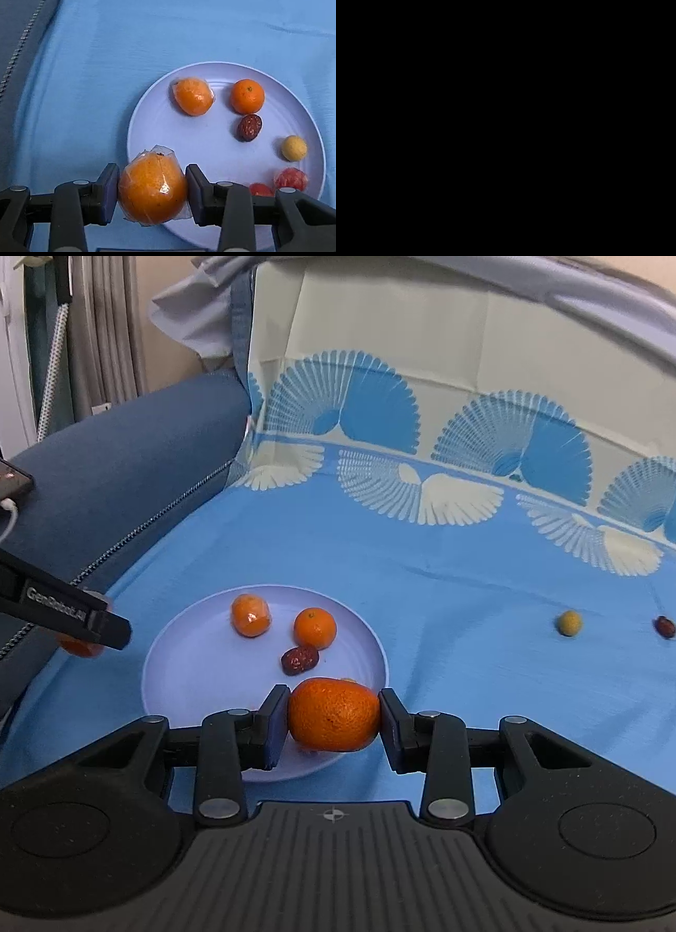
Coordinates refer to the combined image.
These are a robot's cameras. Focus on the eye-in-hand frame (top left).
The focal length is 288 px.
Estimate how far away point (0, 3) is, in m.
0.24
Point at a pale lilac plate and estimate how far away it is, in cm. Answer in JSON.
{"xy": [163, 125], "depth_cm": 28.2}
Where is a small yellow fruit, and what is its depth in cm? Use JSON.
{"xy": [294, 148], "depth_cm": 26.0}
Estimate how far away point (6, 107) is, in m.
0.26
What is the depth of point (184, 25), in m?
0.38
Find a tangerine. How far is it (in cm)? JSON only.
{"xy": [247, 96], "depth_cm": 28.3}
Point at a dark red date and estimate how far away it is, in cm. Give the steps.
Location: (249, 127)
Edges: (242, 140), (256, 114)
Span in the image = sqrt((256 - 242)^2 + (140 - 114)^2) = 30 px
True span: about 2.9 cm
Distance = focal length * true span / span in the image = 288 * 2.9 / 30 = 27.8 cm
